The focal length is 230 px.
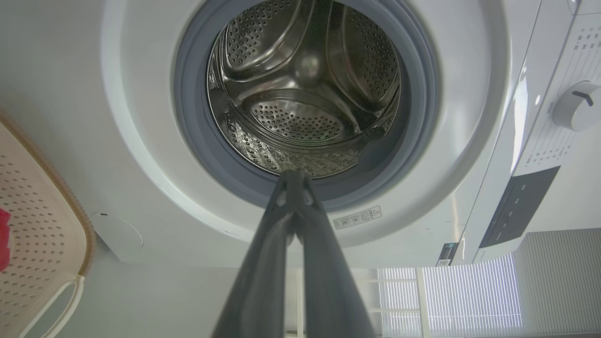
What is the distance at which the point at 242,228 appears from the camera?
0.433 m

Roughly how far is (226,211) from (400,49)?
1.188ft

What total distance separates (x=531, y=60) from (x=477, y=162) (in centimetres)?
12.8

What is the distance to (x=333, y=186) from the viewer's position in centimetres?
40.9

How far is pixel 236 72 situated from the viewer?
26.01 inches

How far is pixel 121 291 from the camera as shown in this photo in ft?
1.782

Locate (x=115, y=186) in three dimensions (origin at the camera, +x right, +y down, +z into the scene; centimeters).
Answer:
(-31.1, 4.0, 38.5)

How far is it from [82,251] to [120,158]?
0.509 feet

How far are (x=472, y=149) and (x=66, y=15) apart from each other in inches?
20.36

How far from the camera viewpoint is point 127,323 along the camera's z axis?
546 mm

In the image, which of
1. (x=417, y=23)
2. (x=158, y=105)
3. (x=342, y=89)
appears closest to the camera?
(x=417, y=23)

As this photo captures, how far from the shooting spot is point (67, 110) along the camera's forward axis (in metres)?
0.314

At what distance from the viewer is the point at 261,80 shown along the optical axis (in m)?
0.668

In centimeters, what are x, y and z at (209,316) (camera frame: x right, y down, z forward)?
(-35.0, 59.7, 88.6)

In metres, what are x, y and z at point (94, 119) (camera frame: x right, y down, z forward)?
(-0.290, -0.062, 0.317)

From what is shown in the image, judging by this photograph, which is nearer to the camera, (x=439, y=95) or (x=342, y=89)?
(x=439, y=95)

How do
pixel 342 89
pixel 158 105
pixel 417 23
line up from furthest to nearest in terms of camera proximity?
1. pixel 342 89
2. pixel 158 105
3. pixel 417 23

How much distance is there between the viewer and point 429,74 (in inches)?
10.46

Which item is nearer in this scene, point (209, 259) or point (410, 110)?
point (410, 110)

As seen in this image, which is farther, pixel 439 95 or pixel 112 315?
pixel 112 315

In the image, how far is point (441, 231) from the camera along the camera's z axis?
0.371 m

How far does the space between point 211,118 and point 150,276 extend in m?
0.539

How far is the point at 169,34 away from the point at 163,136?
0.146 m
